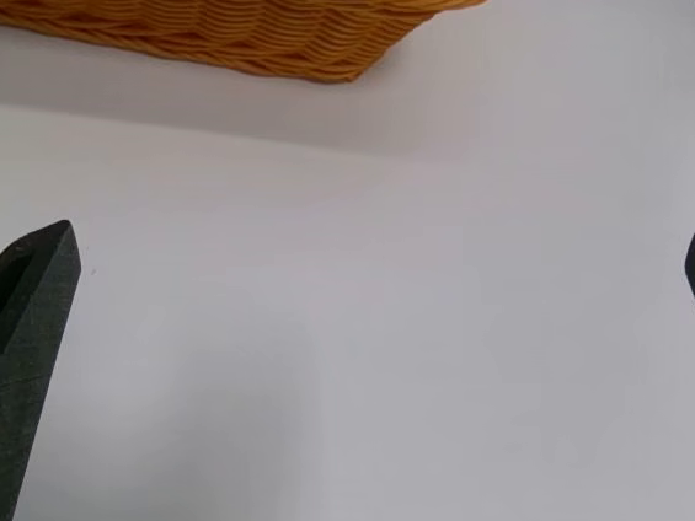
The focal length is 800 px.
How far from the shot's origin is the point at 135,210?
32.3 cm

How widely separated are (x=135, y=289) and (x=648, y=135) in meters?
0.28

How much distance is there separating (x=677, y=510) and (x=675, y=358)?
0.07 metres

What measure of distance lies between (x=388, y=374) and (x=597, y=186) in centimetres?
16.1

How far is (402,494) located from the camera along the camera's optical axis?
0.946 ft

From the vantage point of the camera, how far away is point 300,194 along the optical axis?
35.0 centimetres

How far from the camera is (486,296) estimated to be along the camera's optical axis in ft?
1.14

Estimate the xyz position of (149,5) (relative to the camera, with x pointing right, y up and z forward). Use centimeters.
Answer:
(-8.4, 10.7, 33.5)

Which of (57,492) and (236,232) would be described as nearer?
(57,492)

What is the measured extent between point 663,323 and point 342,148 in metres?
0.17

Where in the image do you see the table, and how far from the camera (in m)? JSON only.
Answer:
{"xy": [319, 386], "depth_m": 0.303}

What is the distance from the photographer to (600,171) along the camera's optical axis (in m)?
0.41

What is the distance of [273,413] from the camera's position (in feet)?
0.96

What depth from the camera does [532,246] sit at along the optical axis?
0.37 metres

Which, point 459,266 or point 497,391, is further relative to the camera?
point 459,266

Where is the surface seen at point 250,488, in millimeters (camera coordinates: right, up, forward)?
(-34, -80, 275)

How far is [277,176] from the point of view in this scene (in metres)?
0.35

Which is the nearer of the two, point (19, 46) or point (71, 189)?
point (71, 189)
